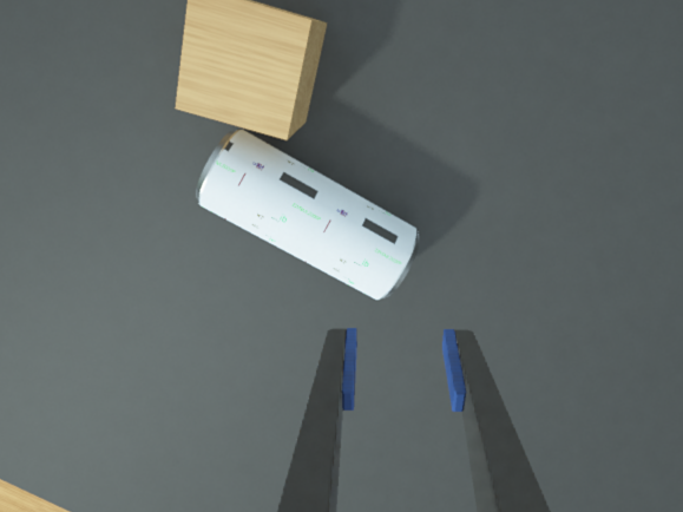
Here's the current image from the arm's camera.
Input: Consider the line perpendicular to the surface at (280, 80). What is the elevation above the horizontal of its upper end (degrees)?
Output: 90°
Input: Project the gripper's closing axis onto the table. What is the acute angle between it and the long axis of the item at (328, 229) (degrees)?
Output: 30°
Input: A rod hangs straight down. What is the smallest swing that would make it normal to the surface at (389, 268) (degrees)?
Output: 12°
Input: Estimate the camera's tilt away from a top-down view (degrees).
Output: 24°
